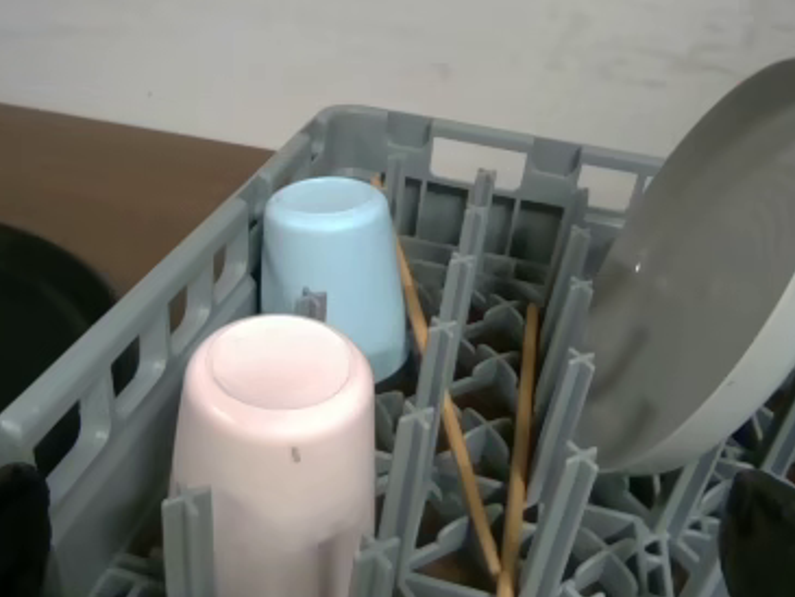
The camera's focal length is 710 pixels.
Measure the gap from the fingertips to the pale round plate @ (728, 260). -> Around 0.242 m to the pale round plate @ (728, 260).
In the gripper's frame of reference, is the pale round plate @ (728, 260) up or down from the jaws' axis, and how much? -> In the tool frame, the vertical correction needed to align with the pale round plate @ (728, 260) is 0.054 m down.
